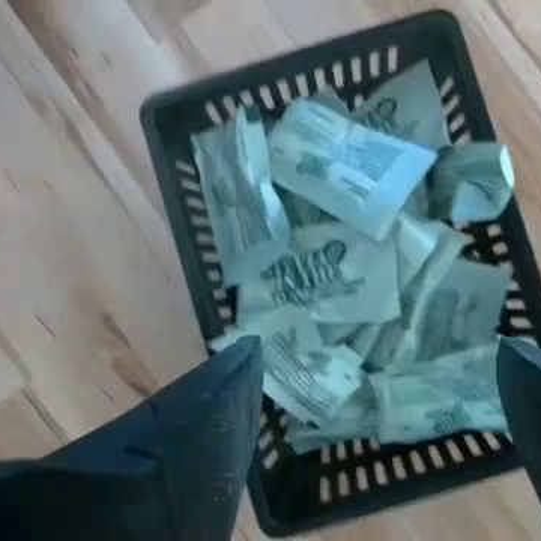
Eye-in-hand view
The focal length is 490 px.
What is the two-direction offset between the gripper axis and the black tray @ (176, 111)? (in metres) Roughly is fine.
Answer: Move the gripper 0.07m left and 0.05m up.
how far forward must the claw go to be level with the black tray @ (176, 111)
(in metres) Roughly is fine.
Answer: About 0.08m, forward only.
